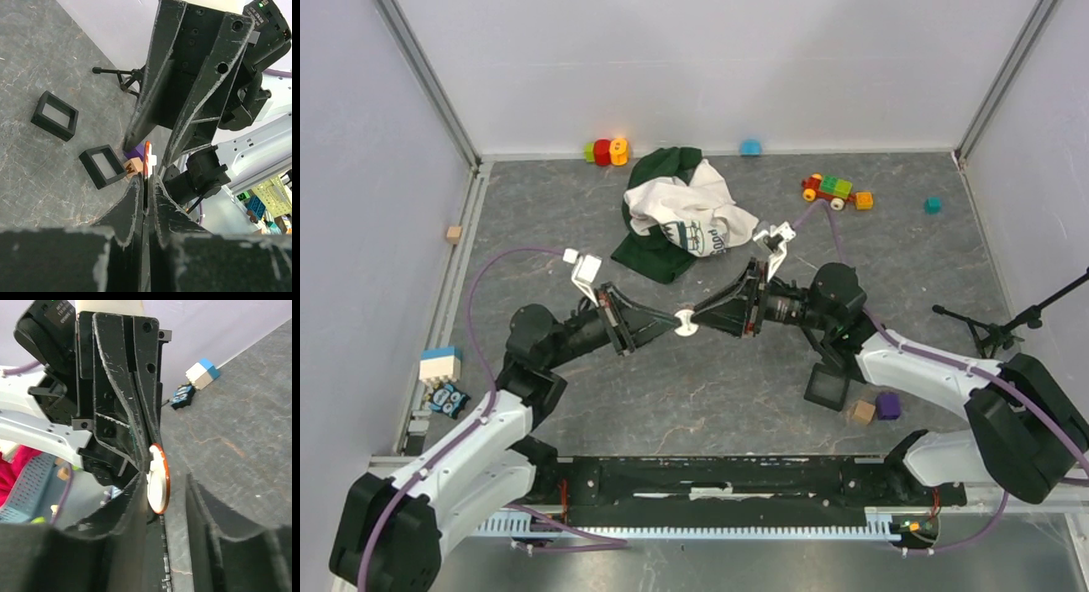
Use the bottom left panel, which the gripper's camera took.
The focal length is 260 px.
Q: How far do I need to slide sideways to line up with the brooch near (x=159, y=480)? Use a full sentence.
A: The side offset from the fingertips to the brooch near (x=159, y=480) works out to 0.4 cm left.
